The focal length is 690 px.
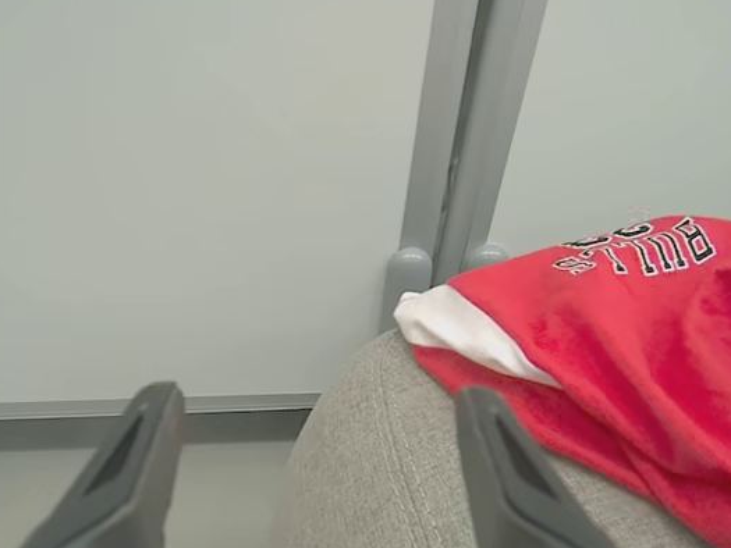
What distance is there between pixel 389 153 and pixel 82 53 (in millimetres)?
236

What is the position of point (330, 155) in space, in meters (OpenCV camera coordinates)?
(-0.028, -0.091, 0.559)

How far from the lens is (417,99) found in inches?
21.72

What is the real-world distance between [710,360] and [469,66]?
38.6 cm

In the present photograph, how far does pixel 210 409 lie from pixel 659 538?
1.710 ft

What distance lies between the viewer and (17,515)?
1.928 feet

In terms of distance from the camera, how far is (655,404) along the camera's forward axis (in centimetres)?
20.3

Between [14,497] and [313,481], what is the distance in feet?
1.539

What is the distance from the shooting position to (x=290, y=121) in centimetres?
54.1

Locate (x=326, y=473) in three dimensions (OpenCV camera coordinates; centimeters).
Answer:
(-1.6, 8.5, 28.1)

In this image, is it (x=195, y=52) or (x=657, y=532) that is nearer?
(x=657, y=532)

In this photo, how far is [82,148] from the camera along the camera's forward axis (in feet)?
1.703

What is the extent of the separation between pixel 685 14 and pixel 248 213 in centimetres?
35.5

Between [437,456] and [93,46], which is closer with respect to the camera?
[437,456]

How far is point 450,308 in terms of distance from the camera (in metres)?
0.292

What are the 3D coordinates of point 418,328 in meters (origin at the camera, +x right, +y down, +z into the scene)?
(0.023, 0.024, 0.299)

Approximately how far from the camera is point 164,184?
54.4cm

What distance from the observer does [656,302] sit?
253mm

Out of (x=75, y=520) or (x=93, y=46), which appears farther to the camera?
(x=93, y=46)

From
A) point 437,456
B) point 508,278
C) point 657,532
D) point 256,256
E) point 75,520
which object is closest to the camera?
point 75,520

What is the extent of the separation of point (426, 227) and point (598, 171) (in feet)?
0.478

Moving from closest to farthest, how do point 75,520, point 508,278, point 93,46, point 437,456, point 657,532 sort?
point 75,520 < point 657,532 < point 437,456 < point 508,278 < point 93,46

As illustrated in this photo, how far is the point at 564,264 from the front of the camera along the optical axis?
28.3 centimetres
